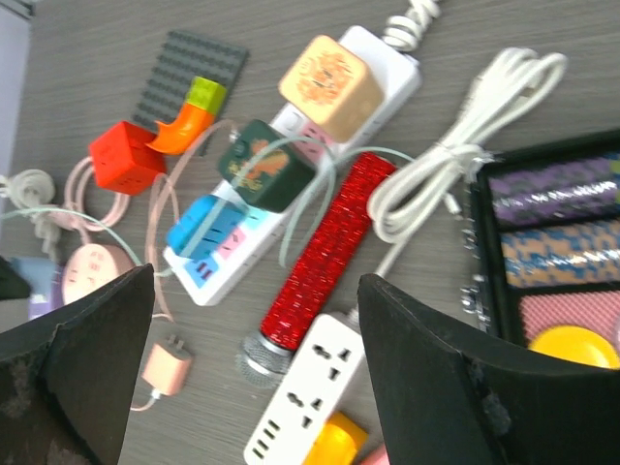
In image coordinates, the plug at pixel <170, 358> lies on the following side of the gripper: left.
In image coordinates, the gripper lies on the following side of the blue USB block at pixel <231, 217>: right.
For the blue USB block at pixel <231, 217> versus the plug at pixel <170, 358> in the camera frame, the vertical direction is up.
